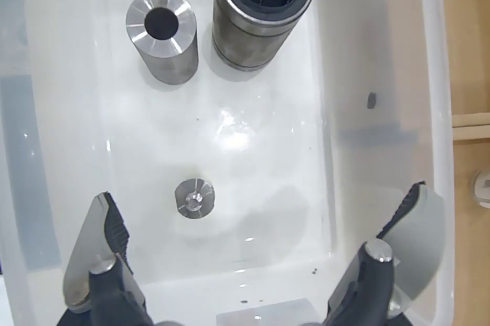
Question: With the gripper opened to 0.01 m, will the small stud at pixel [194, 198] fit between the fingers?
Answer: Nope.

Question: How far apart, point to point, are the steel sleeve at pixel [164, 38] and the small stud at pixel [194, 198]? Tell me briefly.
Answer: About 0.093 m apart.

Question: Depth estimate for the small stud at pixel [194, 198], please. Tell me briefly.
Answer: Somewhere near 0.149 m.

